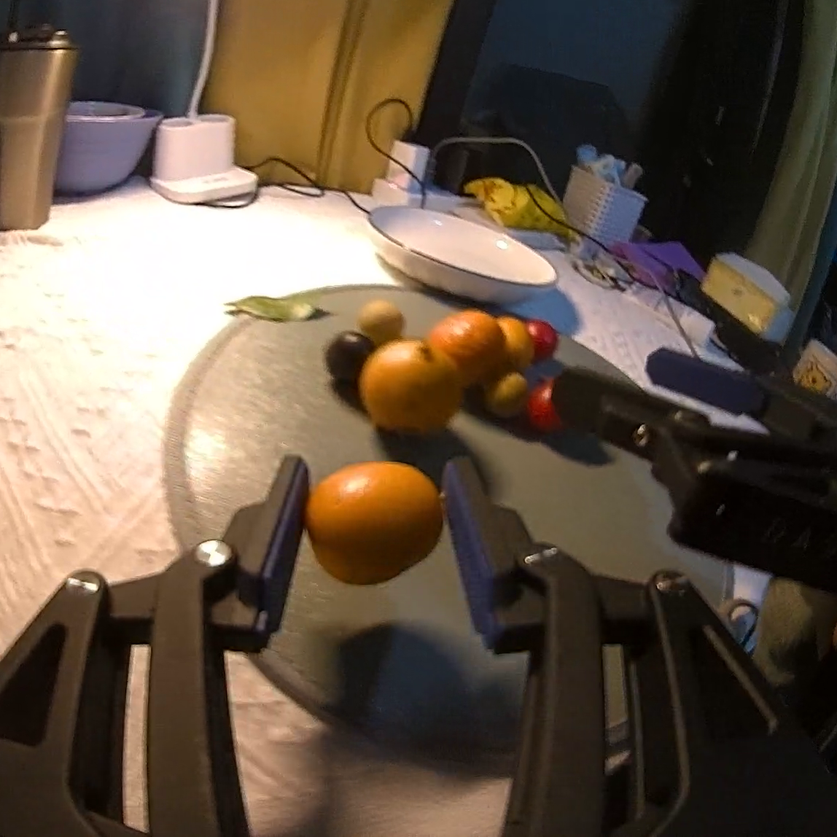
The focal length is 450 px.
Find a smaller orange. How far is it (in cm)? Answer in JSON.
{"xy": [471, 338], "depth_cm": 21.9}
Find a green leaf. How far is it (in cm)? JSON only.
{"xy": [268, 308], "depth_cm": 26.0}
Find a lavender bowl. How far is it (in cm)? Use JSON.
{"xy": [106, 137], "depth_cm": 31.4}
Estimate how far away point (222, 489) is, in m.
0.152
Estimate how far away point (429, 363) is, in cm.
17.8
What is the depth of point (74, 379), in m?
0.172
